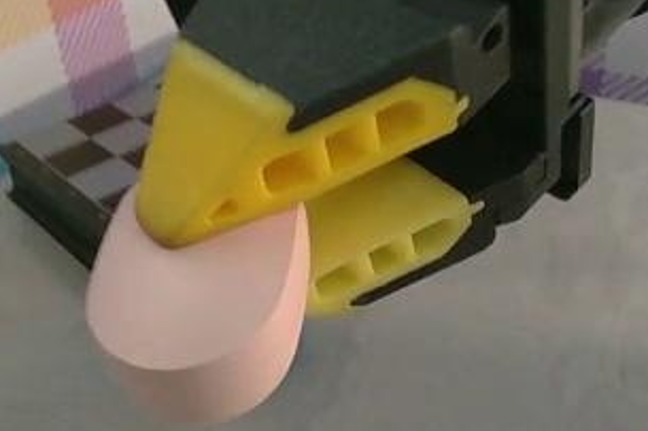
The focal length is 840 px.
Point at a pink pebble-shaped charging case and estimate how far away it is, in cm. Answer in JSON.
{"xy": [196, 325], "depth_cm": 15.2}
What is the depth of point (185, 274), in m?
0.159
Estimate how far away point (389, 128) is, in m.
0.162
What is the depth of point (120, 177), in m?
0.556
